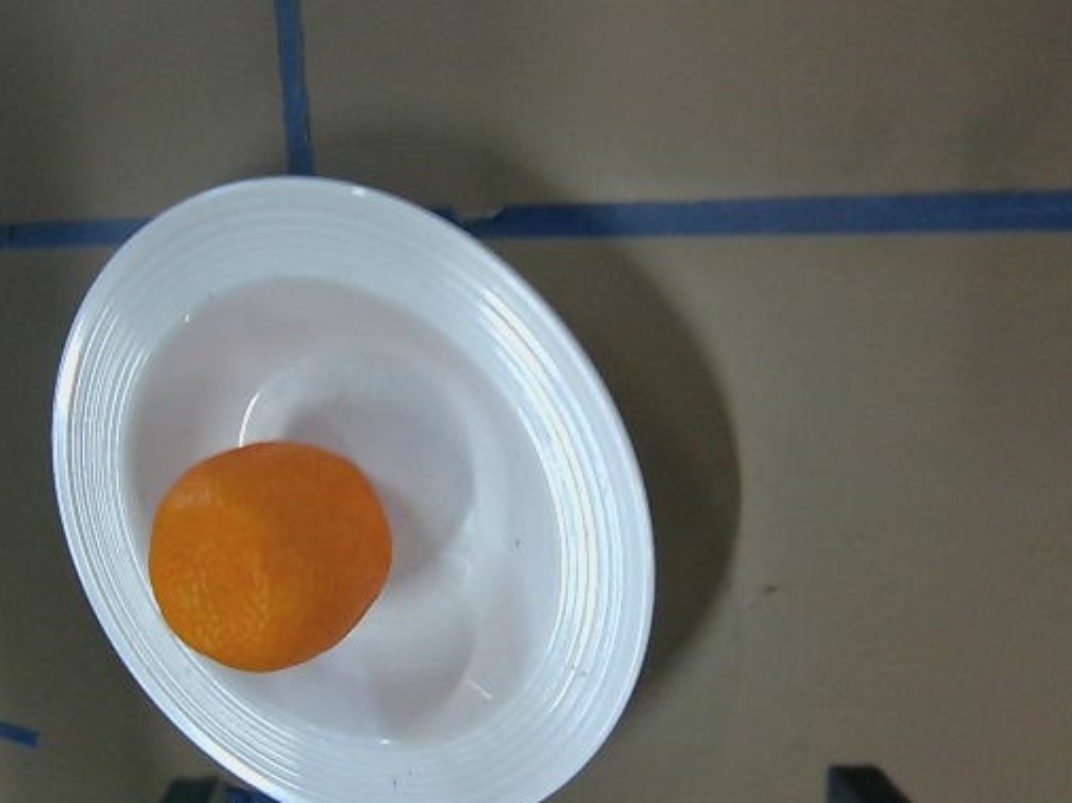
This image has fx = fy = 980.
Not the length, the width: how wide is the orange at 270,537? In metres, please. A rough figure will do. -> About 0.08 metres.
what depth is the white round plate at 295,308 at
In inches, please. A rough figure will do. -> Roughly 12 inches.
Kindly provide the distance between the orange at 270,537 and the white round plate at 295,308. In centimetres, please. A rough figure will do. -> Looks like 7 centimetres.
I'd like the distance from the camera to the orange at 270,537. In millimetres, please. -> I'd say 289 millimetres.
